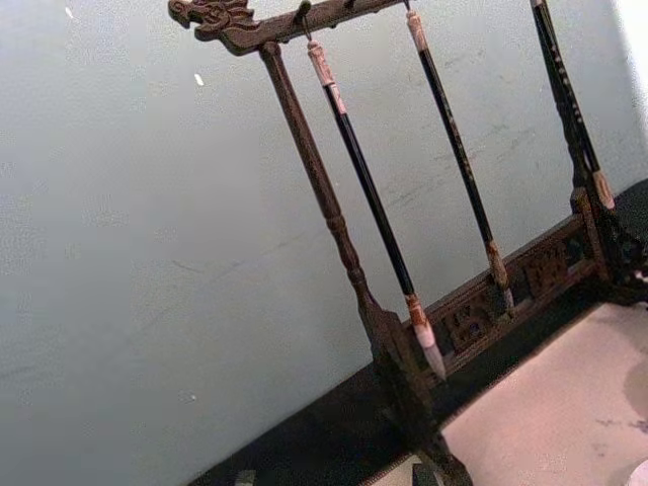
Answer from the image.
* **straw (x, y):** not in view
